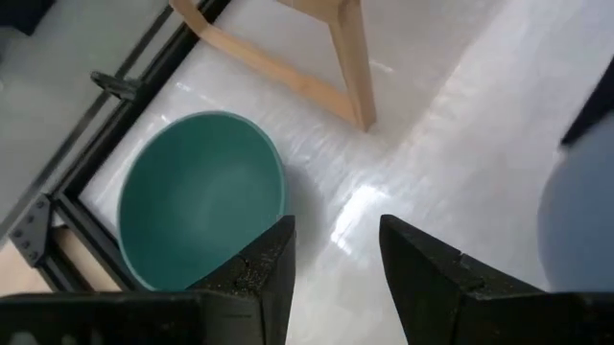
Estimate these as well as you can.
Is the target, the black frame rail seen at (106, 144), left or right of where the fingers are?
left

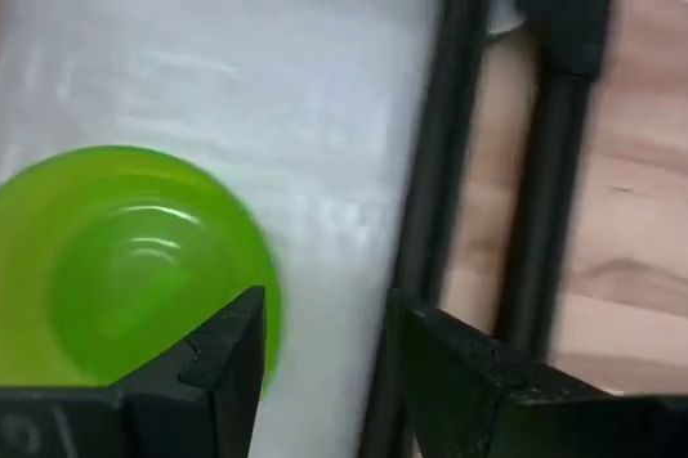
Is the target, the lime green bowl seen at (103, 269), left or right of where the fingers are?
left

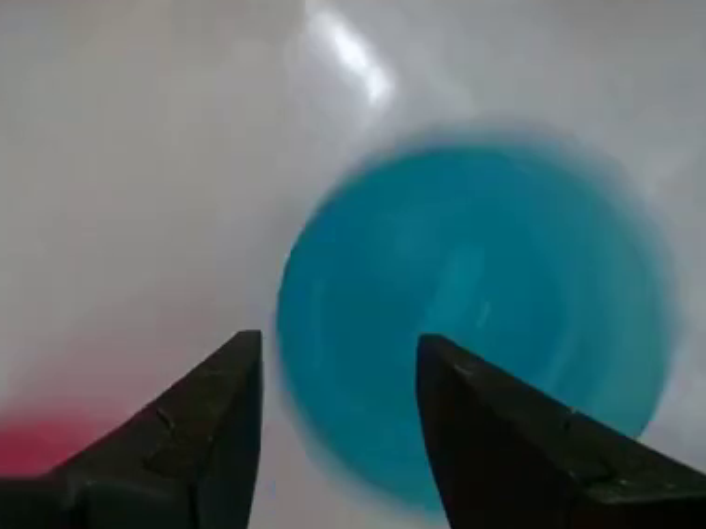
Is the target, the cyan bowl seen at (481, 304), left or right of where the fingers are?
right

